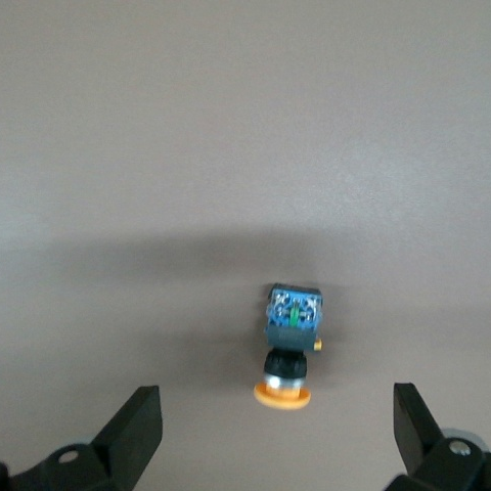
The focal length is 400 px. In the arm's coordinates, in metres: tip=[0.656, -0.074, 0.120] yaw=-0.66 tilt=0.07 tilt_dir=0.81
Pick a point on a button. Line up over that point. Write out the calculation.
Button: at (291, 343)
Spot straight below the gripper: (284, 333)
Error right in the picture ≈ 0.004 m
Error up in the picture ≈ -0.007 m
Picture right, in the arm's axes = (cos(yaw), sin(yaw)) = (cos(-0.66), sin(-0.66)) = (0.790, -0.613)
Picture up, in the arm's axes = (-sin(yaw), cos(yaw)) = (0.613, 0.790)
Move = error right × picture right + error up × picture up = 0.004 × (0.790, -0.613) + (-0.007) × (0.613, 0.790) = (-0.001, -0.008) m
New position = tip + move = (0.656, -0.074) + (-0.001, -0.008) = (0.655, -0.082) m
Length of the move = √((-0.001)² + (-0.008)²) = 0.008 m
Lined up already (within 0.02 m)? 0.008 < 0.02, so yes
